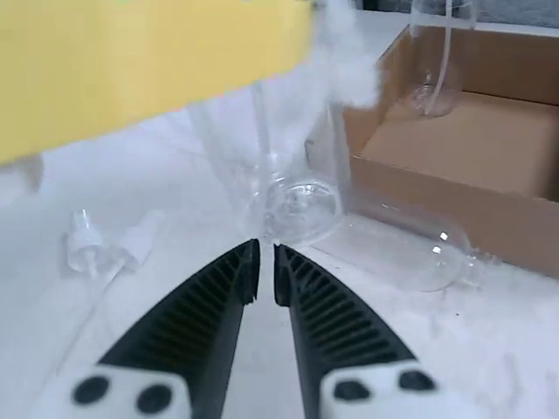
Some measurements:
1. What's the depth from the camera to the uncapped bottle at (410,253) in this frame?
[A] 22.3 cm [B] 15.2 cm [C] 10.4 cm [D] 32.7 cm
A
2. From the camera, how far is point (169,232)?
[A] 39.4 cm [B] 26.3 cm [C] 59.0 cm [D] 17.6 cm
B
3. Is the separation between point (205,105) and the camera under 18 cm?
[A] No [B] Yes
A
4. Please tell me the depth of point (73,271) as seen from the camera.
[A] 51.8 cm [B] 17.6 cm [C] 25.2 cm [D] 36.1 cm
C
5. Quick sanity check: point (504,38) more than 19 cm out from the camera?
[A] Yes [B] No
A
